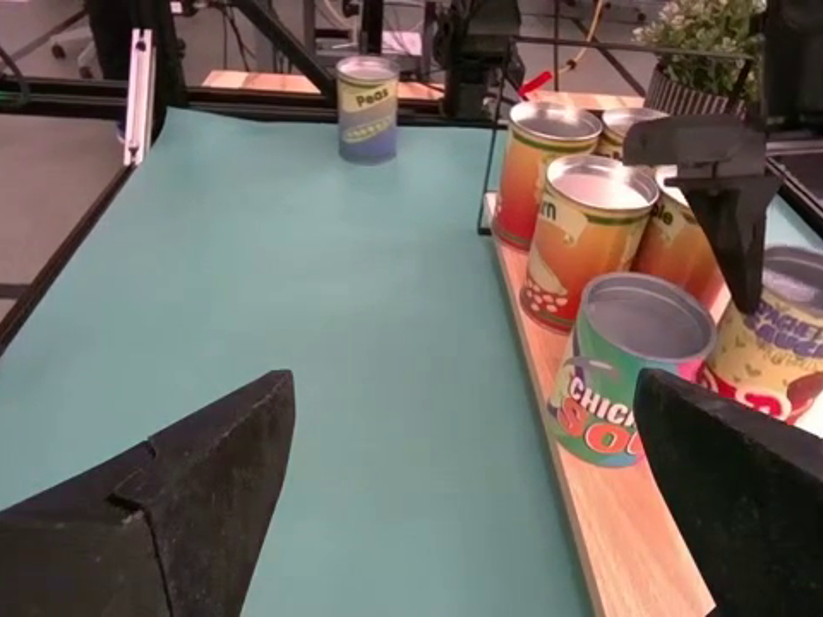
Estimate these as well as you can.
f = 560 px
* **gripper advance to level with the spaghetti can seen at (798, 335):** 5.5 inches.
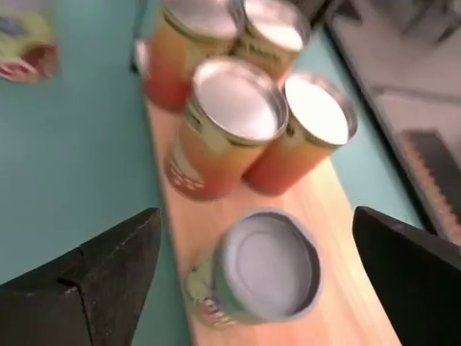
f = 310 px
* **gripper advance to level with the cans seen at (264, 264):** 2.1 inches.
